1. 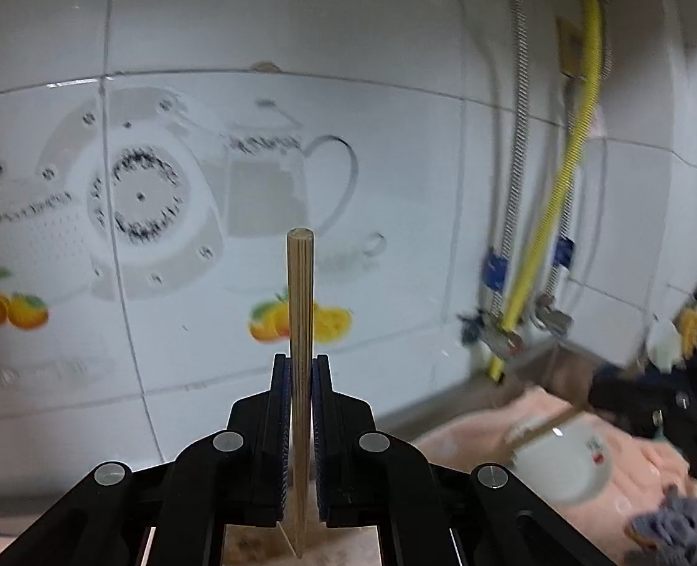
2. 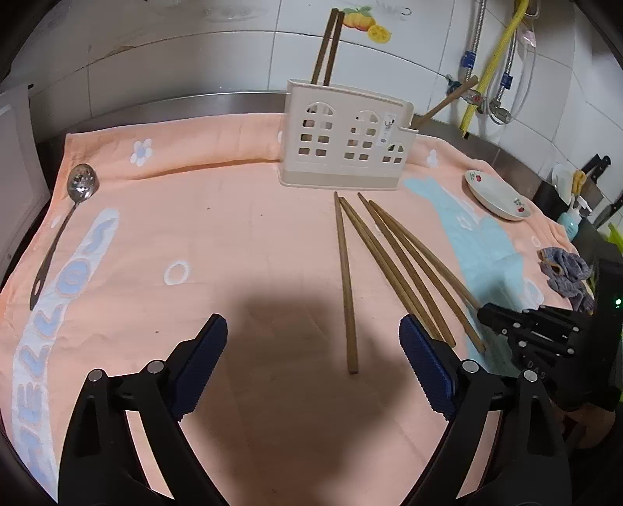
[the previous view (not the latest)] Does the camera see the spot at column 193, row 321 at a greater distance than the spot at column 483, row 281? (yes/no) No
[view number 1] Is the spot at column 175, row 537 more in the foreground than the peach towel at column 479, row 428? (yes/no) Yes
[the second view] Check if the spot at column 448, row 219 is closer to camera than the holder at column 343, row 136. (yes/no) No
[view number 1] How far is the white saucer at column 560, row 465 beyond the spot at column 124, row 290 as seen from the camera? About 227 mm.
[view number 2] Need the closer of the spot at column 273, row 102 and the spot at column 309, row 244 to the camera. Going with the spot at column 309, row 244.
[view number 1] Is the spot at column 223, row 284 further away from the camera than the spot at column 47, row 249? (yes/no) Yes
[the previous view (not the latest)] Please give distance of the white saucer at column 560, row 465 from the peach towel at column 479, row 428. Around 155 mm.
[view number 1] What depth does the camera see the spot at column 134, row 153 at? It's about 216 mm away.
